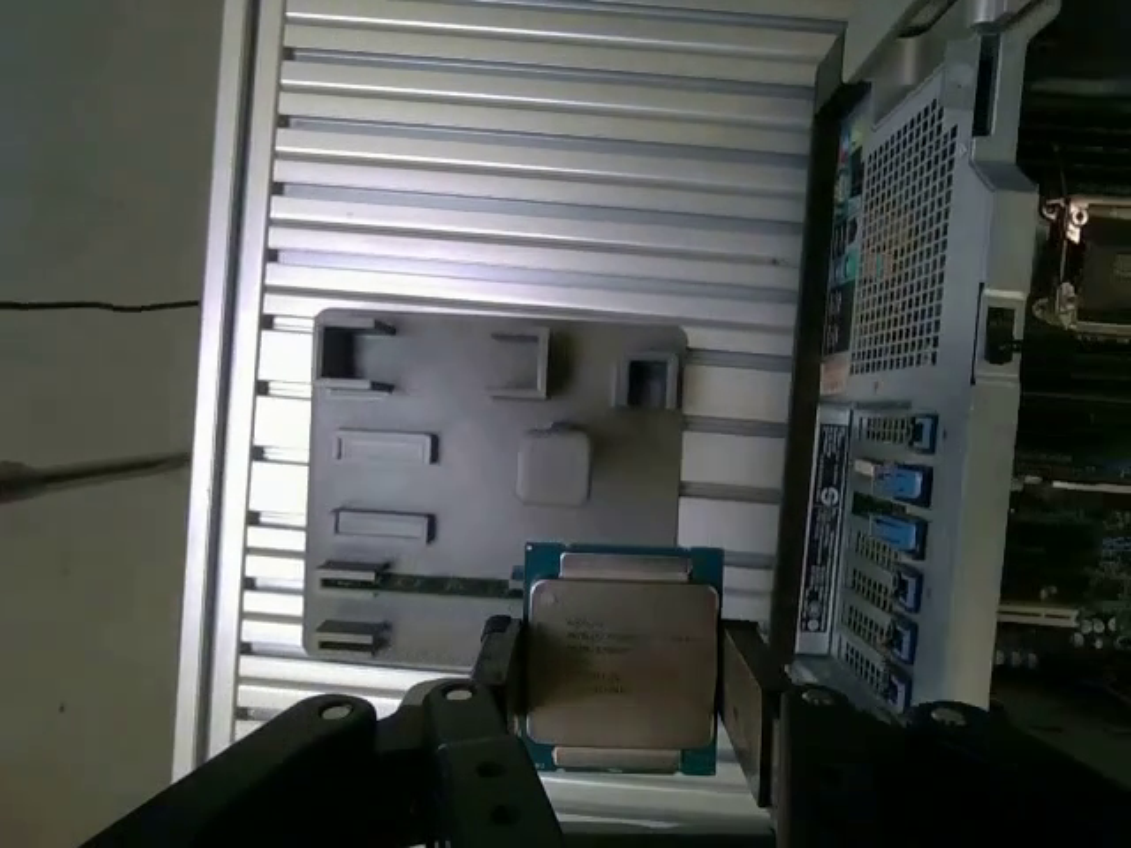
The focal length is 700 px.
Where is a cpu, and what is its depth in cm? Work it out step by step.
Pixel: (619, 659)
Edge pixels: (616, 770), (625, 548)
Size in pixels = √((625 − 616)² + (770 − 548)²) = 222 px
Physical size ≈ 5.1 cm
Distance = focal length × physical size / size in pixels = 700 × 5.1 / 222 = 16.1 cm
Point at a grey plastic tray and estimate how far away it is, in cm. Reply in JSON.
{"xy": [479, 479], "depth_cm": 41.0}
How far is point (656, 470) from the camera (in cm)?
41.0
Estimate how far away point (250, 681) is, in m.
0.425
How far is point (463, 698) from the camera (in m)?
0.114
